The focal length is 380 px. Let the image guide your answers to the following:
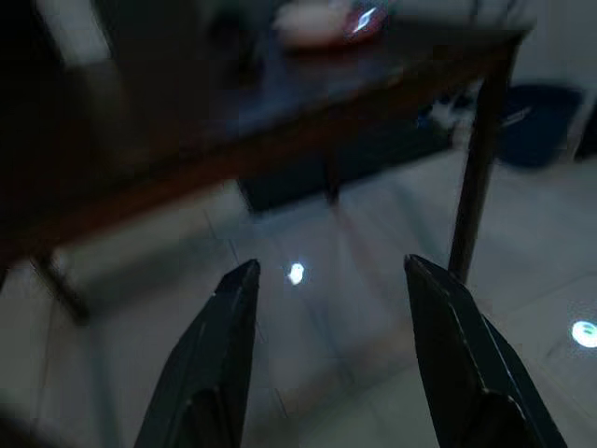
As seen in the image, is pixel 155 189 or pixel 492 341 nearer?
pixel 492 341

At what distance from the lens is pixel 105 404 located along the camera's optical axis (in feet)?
3.042

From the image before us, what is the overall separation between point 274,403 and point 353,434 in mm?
191

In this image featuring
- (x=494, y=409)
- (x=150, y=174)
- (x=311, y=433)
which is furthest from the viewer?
(x=311, y=433)

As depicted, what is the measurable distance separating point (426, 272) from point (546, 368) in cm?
97.7

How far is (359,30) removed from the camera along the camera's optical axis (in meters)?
0.691

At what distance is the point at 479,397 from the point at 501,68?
2.362ft

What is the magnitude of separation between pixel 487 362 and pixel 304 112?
440 millimetres

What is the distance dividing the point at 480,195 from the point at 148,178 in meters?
0.702

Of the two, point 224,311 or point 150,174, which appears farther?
point 150,174

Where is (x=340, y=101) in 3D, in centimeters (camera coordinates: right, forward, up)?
(5.2, 49.5, 16.0)

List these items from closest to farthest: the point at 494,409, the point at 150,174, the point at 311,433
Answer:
the point at 494,409
the point at 150,174
the point at 311,433

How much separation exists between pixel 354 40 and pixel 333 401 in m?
0.767

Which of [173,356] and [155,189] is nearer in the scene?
[173,356]

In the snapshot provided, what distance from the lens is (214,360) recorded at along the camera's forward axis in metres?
0.071

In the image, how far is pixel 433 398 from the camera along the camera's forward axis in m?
0.085

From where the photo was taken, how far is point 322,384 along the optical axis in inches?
35.52

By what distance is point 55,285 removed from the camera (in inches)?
39.24

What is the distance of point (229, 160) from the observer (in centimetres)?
45.2

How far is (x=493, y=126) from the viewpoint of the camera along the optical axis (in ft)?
2.393

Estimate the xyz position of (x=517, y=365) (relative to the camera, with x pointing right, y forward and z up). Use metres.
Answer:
(0.041, 0.072, -0.027)

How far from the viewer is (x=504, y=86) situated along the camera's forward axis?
2.204ft

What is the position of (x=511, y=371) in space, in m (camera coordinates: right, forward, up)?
(0.039, 0.069, -0.027)
